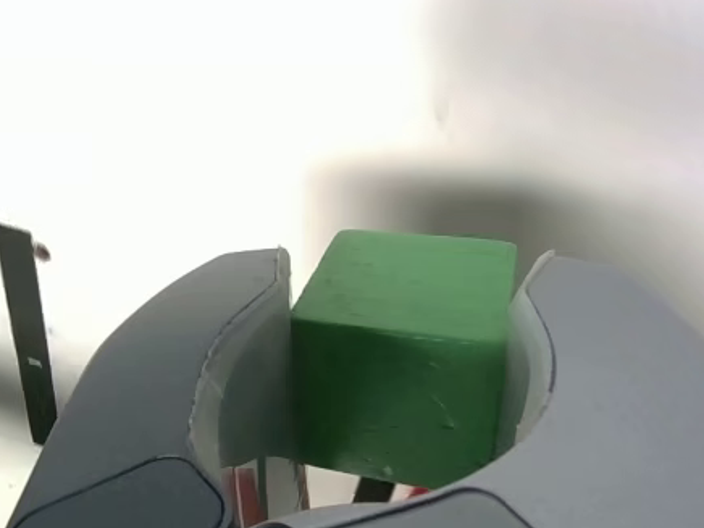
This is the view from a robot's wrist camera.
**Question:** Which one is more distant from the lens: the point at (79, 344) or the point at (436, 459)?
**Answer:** The point at (79, 344) is further.

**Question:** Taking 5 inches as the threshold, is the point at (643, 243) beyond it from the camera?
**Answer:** yes

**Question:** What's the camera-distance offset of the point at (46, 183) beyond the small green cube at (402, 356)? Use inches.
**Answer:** It's 5.7 inches deeper.

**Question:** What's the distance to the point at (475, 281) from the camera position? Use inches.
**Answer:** Its depth is about 4.9 inches.

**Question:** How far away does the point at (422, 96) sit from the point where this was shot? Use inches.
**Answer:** About 8.4 inches.

